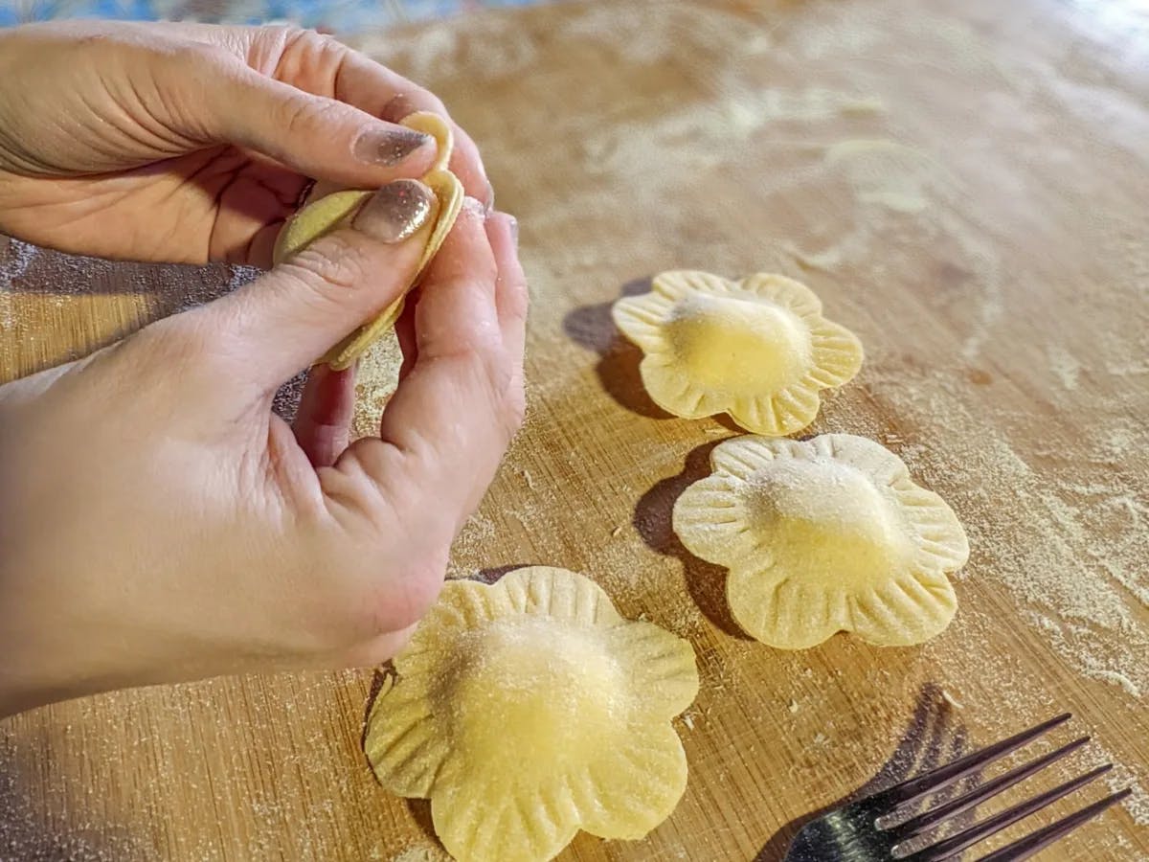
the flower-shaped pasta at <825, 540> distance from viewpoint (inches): 12.8
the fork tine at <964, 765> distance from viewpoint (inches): 11.3
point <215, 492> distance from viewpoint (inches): 10.0
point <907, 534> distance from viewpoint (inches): 13.1
